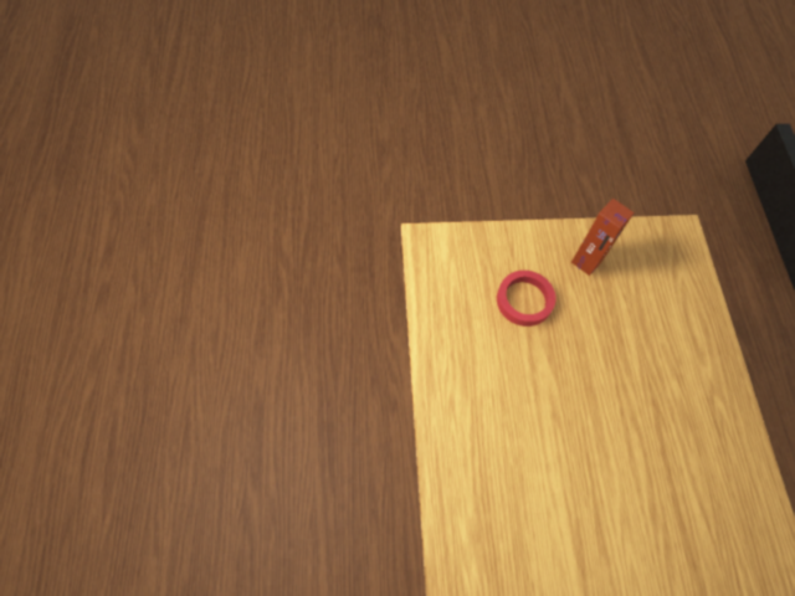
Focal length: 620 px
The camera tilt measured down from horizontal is 64 deg.
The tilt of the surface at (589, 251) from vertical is 0 deg.
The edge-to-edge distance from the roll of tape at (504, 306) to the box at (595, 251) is 7.5 centimetres.
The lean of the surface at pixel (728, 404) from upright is 90 deg.
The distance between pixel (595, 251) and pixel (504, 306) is 18.7 centimetres.
